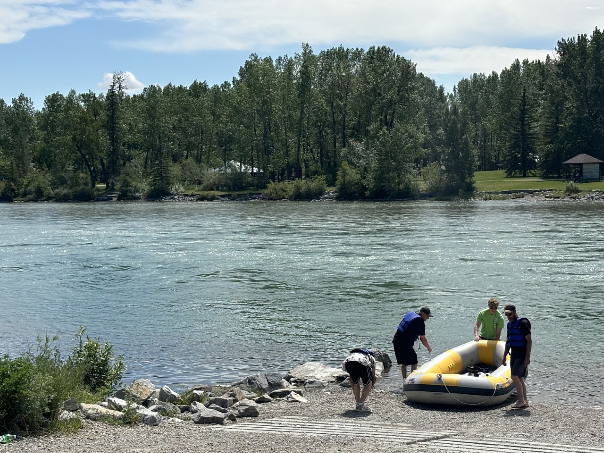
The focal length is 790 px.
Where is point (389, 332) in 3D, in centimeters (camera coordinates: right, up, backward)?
(229, -280, -2084)

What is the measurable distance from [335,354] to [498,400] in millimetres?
5930

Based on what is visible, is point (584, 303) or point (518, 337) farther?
point (584, 303)

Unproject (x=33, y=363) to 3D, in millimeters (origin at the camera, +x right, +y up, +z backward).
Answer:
(-4553, -2332, -13712)

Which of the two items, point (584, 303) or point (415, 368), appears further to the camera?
point (584, 303)

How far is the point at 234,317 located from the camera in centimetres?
2395

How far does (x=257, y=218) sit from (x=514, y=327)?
5045 centimetres

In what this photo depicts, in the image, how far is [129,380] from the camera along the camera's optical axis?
16.5 metres

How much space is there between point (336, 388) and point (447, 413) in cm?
295

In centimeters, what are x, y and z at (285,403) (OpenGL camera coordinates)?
(-29, -313, -1407)

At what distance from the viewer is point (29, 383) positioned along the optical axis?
37.2 ft

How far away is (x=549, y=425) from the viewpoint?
11.9 meters

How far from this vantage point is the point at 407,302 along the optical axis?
25.4 m

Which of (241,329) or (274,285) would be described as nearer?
(241,329)

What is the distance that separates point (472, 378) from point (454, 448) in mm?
3246

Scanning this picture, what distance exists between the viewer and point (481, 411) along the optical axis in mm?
13144

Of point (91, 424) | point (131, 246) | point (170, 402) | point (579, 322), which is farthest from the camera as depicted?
point (131, 246)

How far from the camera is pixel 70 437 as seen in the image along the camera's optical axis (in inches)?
432

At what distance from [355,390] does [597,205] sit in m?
58.1

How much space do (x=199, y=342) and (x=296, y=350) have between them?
2.80 m

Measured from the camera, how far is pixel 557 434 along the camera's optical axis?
11227mm

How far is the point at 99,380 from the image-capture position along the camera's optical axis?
14790 mm

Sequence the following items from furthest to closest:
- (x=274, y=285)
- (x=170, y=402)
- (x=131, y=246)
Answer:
(x=131, y=246) → (x=274, y=285) → (x=170, y=402)
